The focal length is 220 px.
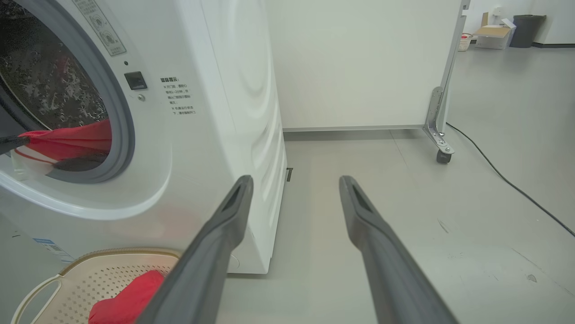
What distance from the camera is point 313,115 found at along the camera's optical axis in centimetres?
93.8

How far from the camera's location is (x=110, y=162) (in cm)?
36.1

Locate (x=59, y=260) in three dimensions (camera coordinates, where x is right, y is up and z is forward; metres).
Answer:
(-0.631, -0.228, 0.591)

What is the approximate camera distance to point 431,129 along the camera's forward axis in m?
0.902

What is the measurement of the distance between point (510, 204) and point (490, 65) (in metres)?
1.864

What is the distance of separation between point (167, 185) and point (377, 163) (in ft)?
2.499

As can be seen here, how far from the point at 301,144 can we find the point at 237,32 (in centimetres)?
73.3

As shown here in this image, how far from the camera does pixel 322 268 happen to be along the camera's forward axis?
55.2 cm

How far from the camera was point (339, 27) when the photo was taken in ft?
2.404

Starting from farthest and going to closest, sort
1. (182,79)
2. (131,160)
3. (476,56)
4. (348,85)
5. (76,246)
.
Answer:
(476,56)
(348,85)
(76,246)
(131,160)
(182,79)

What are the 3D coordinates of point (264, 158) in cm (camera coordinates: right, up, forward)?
(-4.8, 4.9, 52.2)

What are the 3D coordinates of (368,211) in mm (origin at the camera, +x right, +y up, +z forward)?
(35, -13, 91)

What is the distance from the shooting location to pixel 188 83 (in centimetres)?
25.3

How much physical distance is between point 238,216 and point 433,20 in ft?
3.087

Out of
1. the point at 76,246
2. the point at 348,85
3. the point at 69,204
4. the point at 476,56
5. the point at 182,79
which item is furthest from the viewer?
the point at 476,56

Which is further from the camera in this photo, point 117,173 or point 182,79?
point 117,173

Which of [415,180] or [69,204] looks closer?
[69,204]

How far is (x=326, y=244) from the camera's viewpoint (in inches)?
23.86

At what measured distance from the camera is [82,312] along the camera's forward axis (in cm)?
46.5

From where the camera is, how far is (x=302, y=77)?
0.849 m

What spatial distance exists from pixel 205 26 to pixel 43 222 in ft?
1.867

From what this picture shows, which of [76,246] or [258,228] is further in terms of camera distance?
[76,246]

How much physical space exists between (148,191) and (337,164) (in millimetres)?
689
